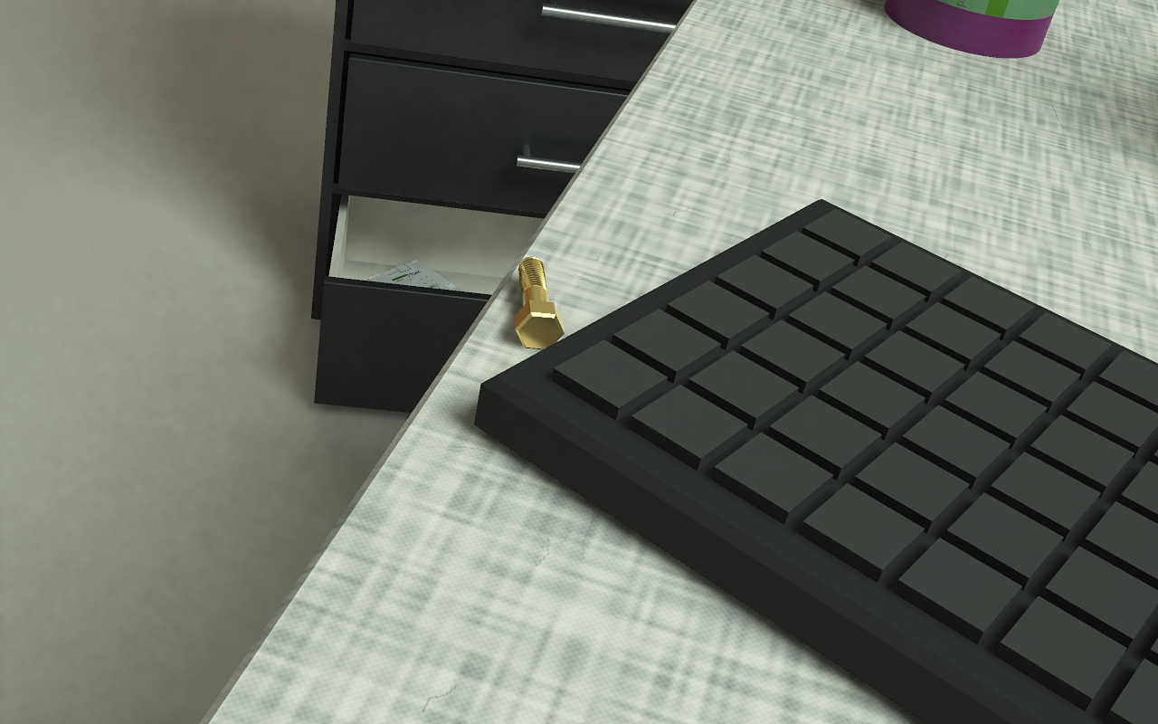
Q: What margin of depth does the spot at pixel (1078, 349) have over the spot at pixel (813, 558)? Roughly is fine.
A: 7 cm
Q: The bolt at (536, 309) is how far from the camera? Roughly is fine.
A: 30 cm
Q: In terms of distance to the camera, which is greater: the spot at pixel (1031, 581) or the spot at pixel (777, 235)?
A: The spot at pixel (777, 235)
